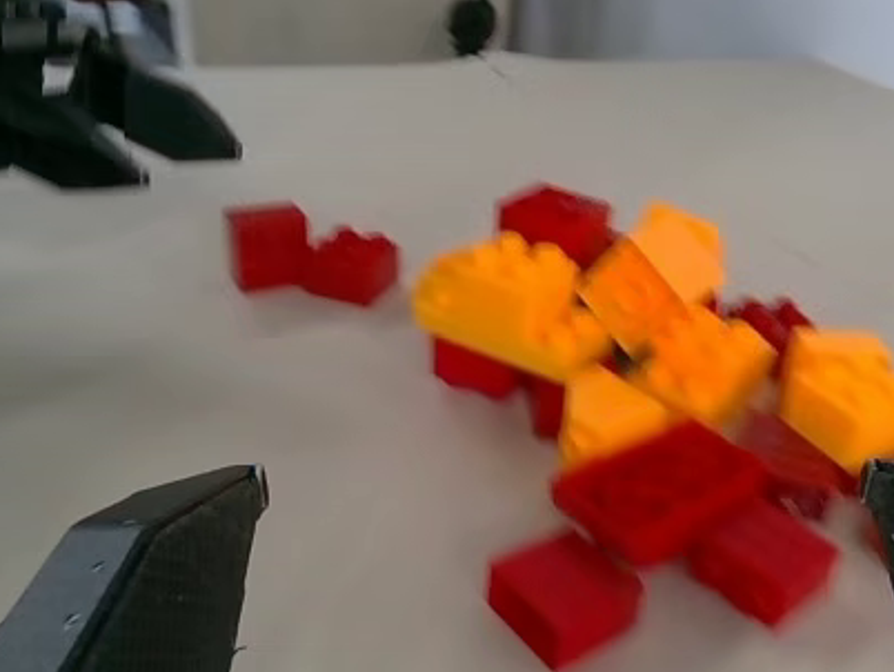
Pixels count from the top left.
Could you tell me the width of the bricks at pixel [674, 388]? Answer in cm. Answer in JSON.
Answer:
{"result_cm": 3.9}
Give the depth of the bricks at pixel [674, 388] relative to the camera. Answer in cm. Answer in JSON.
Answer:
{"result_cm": 29.5}
